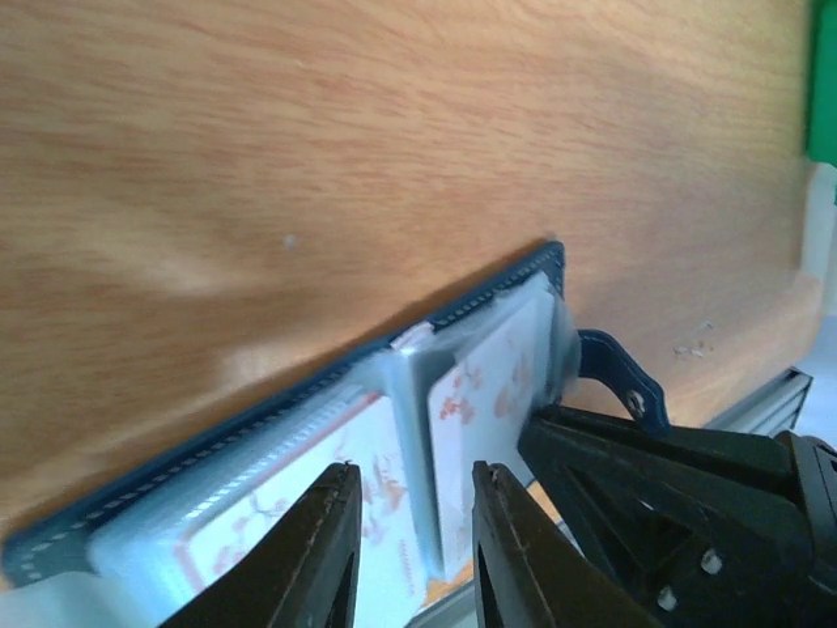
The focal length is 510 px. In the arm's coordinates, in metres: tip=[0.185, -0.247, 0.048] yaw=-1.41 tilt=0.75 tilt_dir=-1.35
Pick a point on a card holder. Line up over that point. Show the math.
Card holder: at (50, 548)
Going straight down, the gripper lands at: (332, 424)
Offset right in the picture ≈ -0.054 m
Offset up in the picture ≈ -0.007 m
Picture right, in the arm's axes = (cos(yaw), sin(yaw)) = (cos(-1.41), sin(-1.41)) = (0.160, -0.987)
Picture up, in the arm's axes = (-sin(yaw), cos(yaw)) = (0.987, 0.160)
Move = offset right · picture right + offset up · picture up = -0.054 · (0.160, -0.987) + (-0.007) · (0.987, 0.160) = (-0.016, 0.052) m
Goal = tip + move = (0.185, -0.247) + (-0.016, 0.052) = (0.169, -0.195) m
Distance to move = √((-0.016)² + 0.052²) = 0.054 m
Lined up already (within 0.02 m)? 0.054 ≥ 0.02, so no
